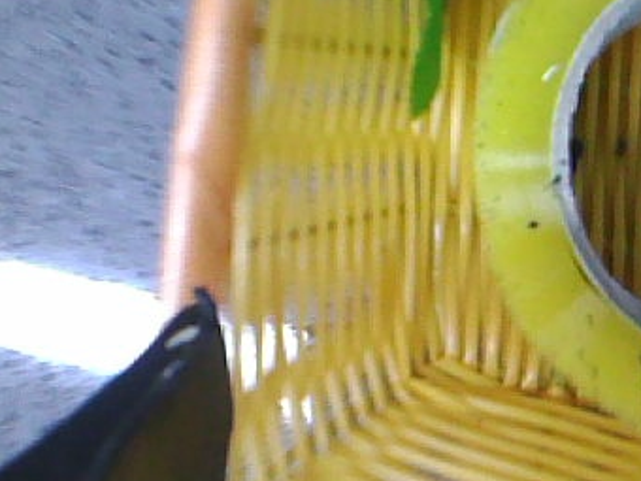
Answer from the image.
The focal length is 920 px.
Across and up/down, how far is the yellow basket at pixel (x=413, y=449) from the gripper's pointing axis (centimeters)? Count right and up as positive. [-0.3, -6.3]
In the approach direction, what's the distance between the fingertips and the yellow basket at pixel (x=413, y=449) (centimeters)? 5.9
